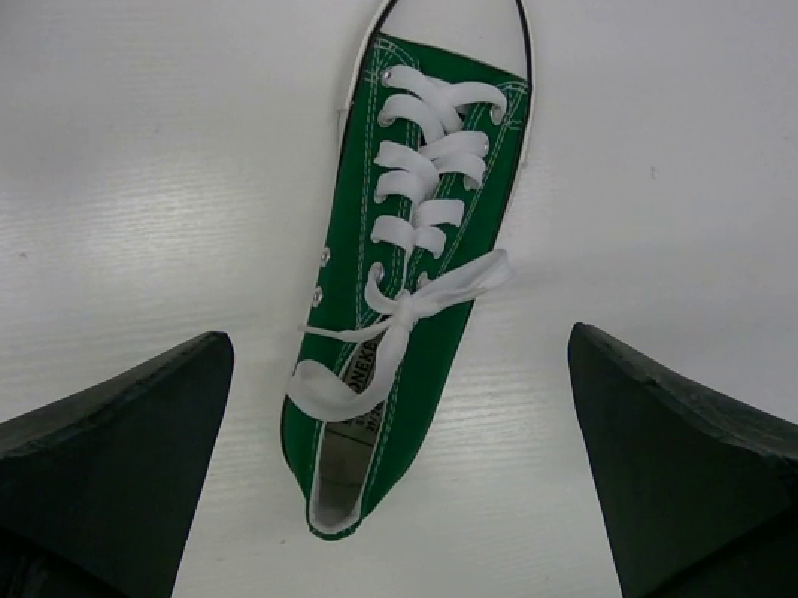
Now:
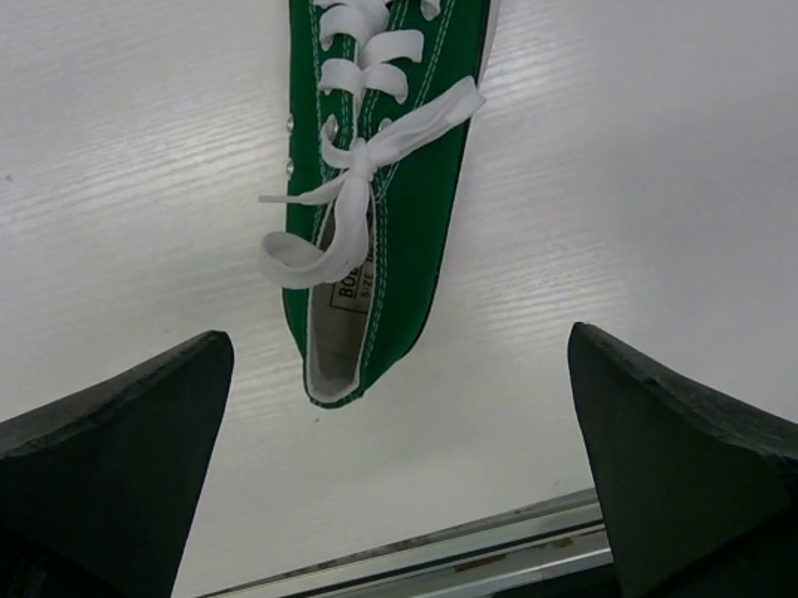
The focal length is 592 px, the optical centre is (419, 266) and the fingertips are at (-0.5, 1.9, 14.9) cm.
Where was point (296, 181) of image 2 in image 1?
[321, 309]
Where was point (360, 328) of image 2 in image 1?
[364, 460]
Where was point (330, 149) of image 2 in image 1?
[376, 295]
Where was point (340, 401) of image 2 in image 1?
[339, 534]
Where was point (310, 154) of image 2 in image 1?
[345, 290]
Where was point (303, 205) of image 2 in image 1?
[338, 339]
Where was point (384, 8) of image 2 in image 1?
[437, 178]
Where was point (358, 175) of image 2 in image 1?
[402, 324]
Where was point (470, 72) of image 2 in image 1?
[490, 238]
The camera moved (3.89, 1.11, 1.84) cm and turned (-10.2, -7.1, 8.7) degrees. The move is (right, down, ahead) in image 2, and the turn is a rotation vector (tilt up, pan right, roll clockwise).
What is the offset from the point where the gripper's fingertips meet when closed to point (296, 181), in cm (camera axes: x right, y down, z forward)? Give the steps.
In image 1: (321, 309)
Lens distortion: small
Without the rotation = (321, 309) rotated by (10.2, 7.1, -8.7) degrees = (395, 212)
Shift in x = 395 - 296 = 99 px
Pixels from centre = 395 - 419 = -24 px
Depth = (focal length * move right - pixels from centre * move ahead) / shift = (592 * 3.89 - (-24) * 1.84) / 99 = (2302.88 - (-44.16)) / 99 = 2347.04 / 99 = 23.7 cm
Right of the camera = (x - centre x) * depth / focal length = (296 - 419) * 23.7 / 592 = -4.9 cm
Down from the camera = (y - centre y) * depth / focal length = (181 - 266) * 23.7 / 592 = -3.4 cm
From the fingertips = (right, down, depth) - fingertips = (-4.9, -3.4, 23.7) - (-0.5, 1.9, 14.9) = (-4.4, -5.3, 8.8) cm
If I closed now, would that point be between the fingertips? no
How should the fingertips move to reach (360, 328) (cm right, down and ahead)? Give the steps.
In image 1: (364, 460)
Lens distortion: small
Without the rotation = (364, 460) rotated by (10.2, 7.1, -8.7) degrees = (459, 349)
Shift in x = 459 - 360 = 99 px
Pixels from centre = 459 - 419 = 40 px
Depth = (focal length * move right - pixels from centre * move ahead) / shift = (592 * 3.89 - 40 * 1.84) / 99 = (2302.88 - 73.6) / 99 = 2229.28 / 99 = 22.5 cm
Right of the camera = (x - centre x) * depth / focal length = (360 - 419) * 22.5 / 592 = -2.2 cm
Down from the camera = (y - centre y) * depth / focal length = (328 - 266) * 22.5 / 592 = 2.4 cm
From the fingertips = (right, down, depth) - fingertips = (-2.2, 2.4, 22.5) - (-0.5, 1.9, 14.9) = (-1.7, 0.5, 7.6) cm
If I closed now, would that point be between the fingertips? no
